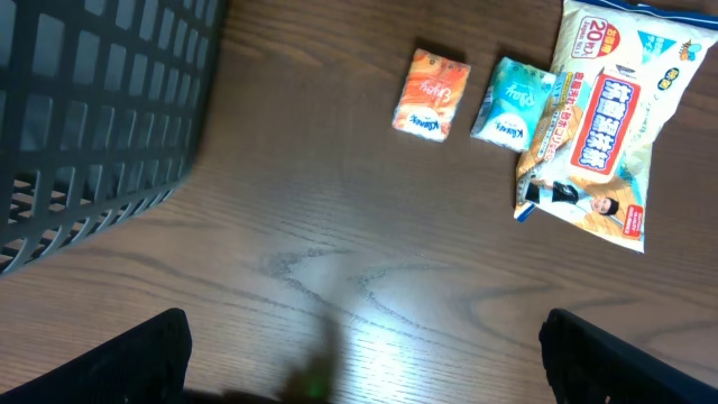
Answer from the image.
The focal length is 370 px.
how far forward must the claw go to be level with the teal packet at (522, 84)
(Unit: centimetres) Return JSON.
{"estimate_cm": 26.8}
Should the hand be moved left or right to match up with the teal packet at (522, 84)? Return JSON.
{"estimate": "right"}
